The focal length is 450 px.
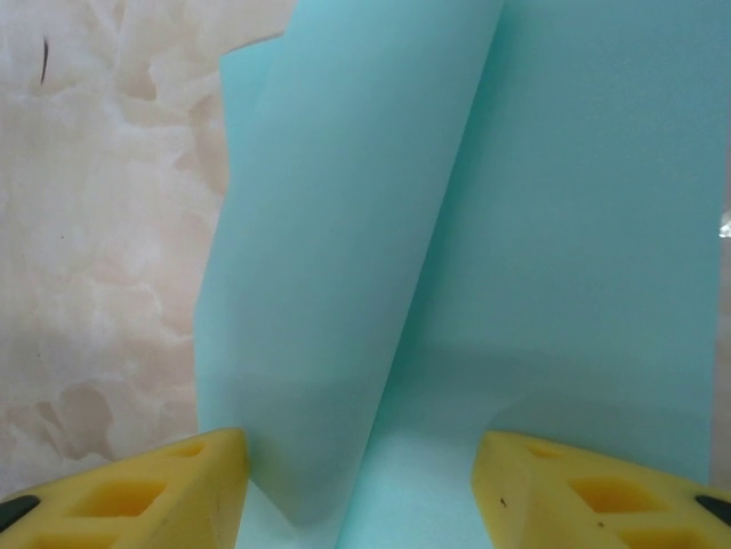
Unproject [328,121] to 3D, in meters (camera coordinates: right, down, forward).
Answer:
(-0.007, -0.030, 0.086)

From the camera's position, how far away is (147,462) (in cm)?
7.4

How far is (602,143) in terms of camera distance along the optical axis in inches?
2.95

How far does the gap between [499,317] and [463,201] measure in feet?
0.075

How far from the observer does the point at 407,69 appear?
0.079m

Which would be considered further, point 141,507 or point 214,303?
point 214,303

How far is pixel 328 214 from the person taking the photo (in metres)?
0.088

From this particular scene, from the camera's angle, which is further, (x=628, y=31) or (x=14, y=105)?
(x=14, y=105)

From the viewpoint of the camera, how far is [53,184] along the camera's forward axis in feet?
0.429

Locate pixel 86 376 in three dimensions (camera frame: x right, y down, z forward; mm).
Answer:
(-88, 31, 140)

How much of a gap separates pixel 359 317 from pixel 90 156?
9.1 cm

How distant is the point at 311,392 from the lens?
0.092 metres

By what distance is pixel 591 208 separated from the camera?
77 mm

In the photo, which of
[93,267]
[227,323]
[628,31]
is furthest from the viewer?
[93,267]

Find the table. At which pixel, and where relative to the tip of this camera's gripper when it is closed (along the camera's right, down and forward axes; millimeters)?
(103, 229), offset (-75, -49, 32)

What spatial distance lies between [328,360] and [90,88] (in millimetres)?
98

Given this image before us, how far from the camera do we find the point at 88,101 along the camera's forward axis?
0.392 feet

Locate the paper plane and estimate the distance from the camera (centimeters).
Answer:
(548, 229), 8.0 centimeters

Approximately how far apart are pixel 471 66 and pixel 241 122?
0.053 m
